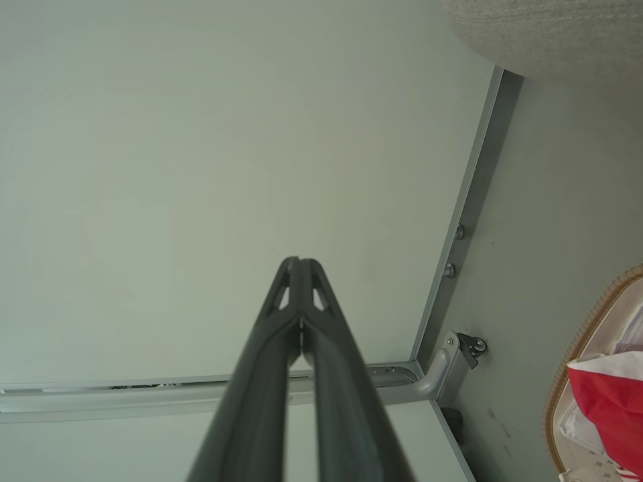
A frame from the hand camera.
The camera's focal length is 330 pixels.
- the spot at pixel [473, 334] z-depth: 81 cm
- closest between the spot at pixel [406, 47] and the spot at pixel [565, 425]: the spot at pixel [565, 425]
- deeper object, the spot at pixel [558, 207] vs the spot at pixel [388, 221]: the spot at pixel [388, 221]
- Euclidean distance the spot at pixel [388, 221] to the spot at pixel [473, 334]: 35 cm
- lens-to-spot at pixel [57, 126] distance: 51 cm
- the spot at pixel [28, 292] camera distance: 63 cm
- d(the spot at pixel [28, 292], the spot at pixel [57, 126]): 38 cm
